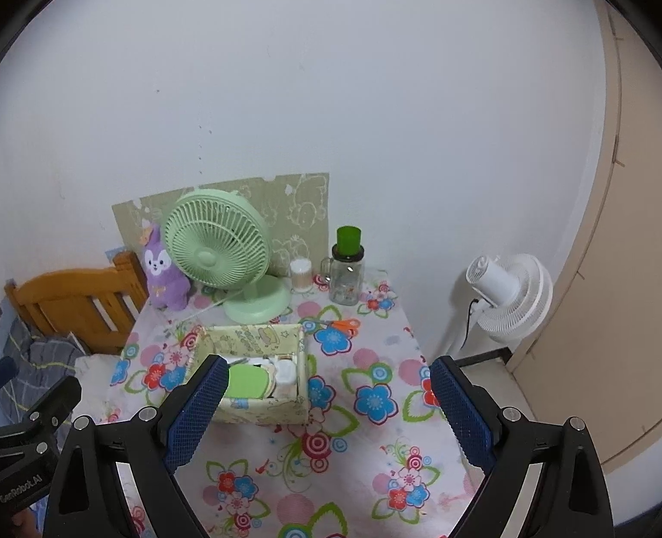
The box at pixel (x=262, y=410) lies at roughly 14 in from the camera.
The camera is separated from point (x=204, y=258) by 17 in.
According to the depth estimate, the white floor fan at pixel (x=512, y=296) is 25 in from the camera.
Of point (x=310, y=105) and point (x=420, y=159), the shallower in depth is point (x=310, y=105).
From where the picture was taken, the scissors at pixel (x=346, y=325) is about 23 in away.
